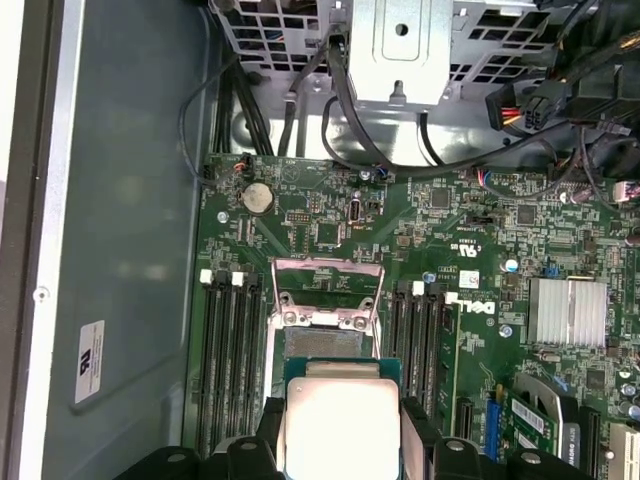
Seen from the camera, the green board at pixel <420, 215> lies at a depth of two hundred sixty-seven millimetres.
Seen from the camera, the cpu at pixel <341, 425> lies at a depth of one hundred forty-four millimetres.
Seen from the camera, the surface at <512, 157> lies at a depth of two hundred seventy-seven millimetres.
